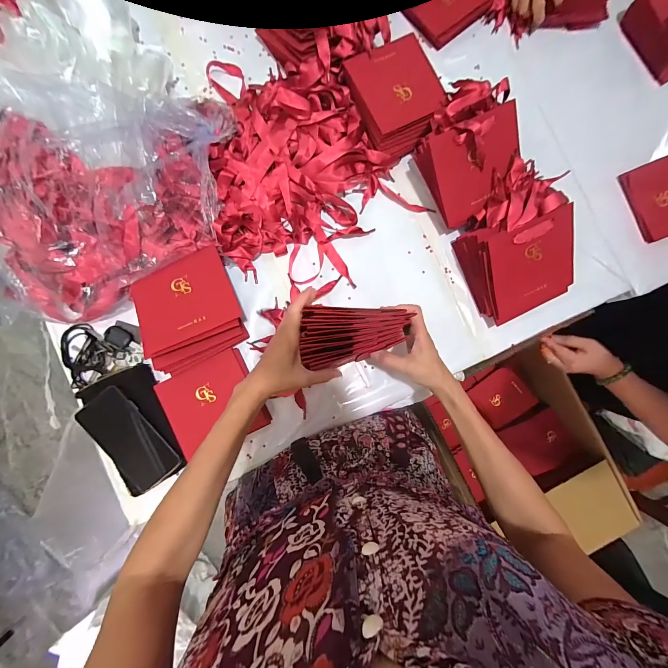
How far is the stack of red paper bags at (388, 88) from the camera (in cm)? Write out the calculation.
Endpoints: (363, 53), (406, 155)
Actual span ≈ 19.6 cm
Apparent span = √((406 − 363)² + (155 − 53)²) = 111 px
Focal length ≈ 310 px
Depth = focal length × actual span / apparent span = 310 × 19.6 / 111 = 54.7 cm
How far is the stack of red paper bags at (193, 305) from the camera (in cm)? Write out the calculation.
Endpoints: (139, 330), (232, 284)
Actual span ≈ 16.6 cm
Apparent span = √((232 − 139)² + (330 − 284)²) = 104 px
Depth = focal length × actual span / apparent span = 310 × 16.6 / 104 = 49.5 cm
